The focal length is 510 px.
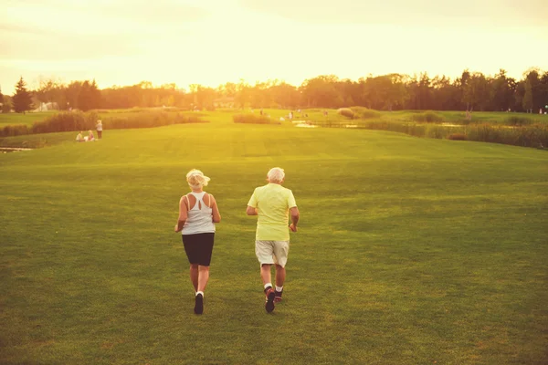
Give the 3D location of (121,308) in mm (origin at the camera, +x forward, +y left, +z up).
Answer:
(8719, 2579, -2145)

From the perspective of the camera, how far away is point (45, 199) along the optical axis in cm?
1914

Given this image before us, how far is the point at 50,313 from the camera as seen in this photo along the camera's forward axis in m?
8.42

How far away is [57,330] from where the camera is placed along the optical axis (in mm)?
7730

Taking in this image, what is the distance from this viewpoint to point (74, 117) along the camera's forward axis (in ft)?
224

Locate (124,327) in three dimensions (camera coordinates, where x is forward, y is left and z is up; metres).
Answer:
(7.90, 2.29, -2.22)

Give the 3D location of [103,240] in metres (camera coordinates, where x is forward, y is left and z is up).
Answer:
(13.70, 4.54, -1.55)

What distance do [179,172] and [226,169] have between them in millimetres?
2549

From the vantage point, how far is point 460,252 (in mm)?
12836

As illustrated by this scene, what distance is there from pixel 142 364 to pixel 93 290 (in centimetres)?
348

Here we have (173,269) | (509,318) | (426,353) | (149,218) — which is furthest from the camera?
(149,218)

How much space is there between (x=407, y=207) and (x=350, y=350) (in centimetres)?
1274

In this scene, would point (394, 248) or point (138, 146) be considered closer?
point (394, 248)

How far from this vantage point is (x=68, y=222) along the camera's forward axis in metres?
15.6

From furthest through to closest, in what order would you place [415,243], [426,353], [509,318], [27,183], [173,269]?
[27,183]
[415,243]
[173,269]
[509,318]
[426,353]

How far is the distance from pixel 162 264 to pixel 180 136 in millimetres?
36971

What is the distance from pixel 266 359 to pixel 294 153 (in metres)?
31.9

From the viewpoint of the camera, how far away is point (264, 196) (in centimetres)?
875

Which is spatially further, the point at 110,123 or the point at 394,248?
the point at 110,123

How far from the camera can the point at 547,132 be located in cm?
4750

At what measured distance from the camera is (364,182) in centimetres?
2461

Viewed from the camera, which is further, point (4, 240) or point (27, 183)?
point (27, 183)

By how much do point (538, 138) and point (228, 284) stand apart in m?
45.2
